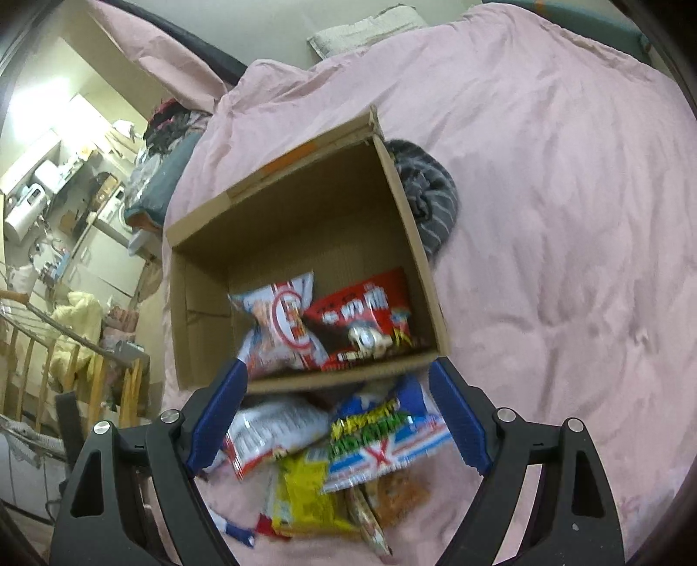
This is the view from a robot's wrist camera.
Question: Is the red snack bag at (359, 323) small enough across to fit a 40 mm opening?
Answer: No

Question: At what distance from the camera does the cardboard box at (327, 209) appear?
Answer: 294 mm

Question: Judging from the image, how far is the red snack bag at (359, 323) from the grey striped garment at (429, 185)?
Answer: 180 mm

